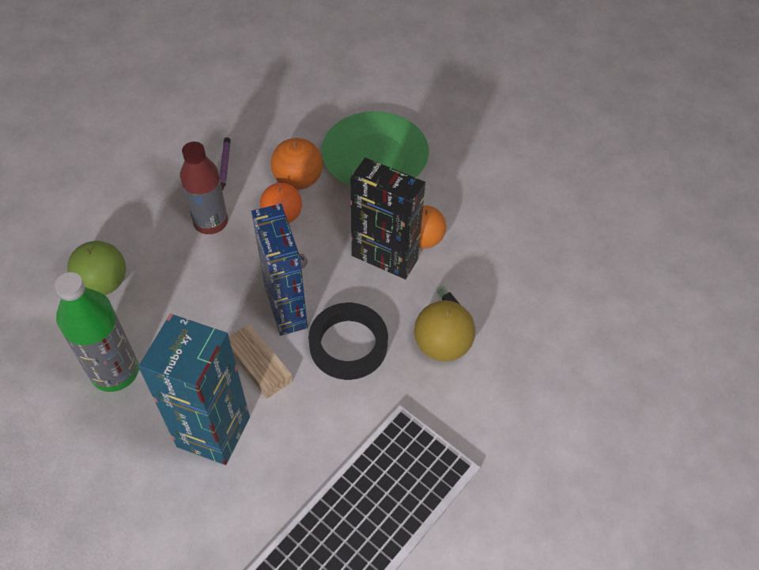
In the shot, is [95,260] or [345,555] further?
[95,260]

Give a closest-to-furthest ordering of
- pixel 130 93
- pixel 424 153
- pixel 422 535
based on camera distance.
pixel 422 535, pixel 424 153, pixel 130 93

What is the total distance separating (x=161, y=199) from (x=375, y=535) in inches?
24.19

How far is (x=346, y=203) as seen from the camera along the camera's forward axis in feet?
4.131

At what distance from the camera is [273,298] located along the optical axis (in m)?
1.048

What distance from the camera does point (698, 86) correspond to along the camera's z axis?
141.9 cm

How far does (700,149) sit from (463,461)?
0.688m

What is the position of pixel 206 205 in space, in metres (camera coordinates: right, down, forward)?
(-0.246, -0.113, 1.167)

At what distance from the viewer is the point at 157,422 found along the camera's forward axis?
1.053 m

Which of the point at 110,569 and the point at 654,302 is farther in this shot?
the point at 654,302

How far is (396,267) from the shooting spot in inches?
46.00

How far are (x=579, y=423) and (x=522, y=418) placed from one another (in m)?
0.074

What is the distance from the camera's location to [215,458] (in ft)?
3.329

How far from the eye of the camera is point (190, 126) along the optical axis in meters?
1.344

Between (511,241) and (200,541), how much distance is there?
0.608 meters

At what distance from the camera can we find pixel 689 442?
1.051 m

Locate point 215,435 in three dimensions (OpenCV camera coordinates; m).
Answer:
(-0.189, 0.174, 0.946)
